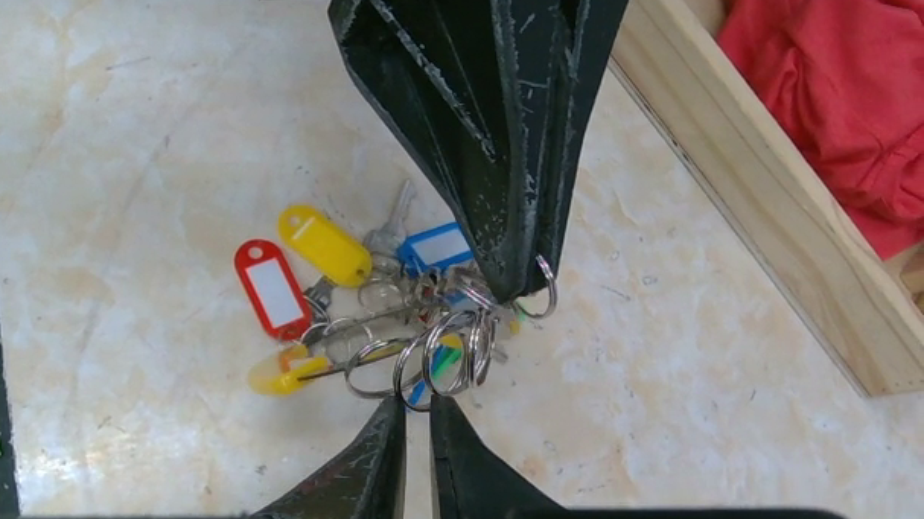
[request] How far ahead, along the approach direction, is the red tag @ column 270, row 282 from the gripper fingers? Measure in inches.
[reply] 4.1 inches ahead.
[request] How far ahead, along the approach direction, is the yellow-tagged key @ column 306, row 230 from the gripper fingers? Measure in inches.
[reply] 5.0 inches ahead.
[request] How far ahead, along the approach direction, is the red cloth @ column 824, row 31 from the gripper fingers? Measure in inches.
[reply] 10.2 inches ahead.
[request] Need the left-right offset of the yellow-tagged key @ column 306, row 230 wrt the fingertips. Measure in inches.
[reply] Approximately 2.2 inches to the left.
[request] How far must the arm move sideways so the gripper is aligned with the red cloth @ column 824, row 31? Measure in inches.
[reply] Best guess: 8.8 inches to the right.
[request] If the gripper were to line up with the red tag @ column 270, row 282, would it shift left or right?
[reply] Easy: left.
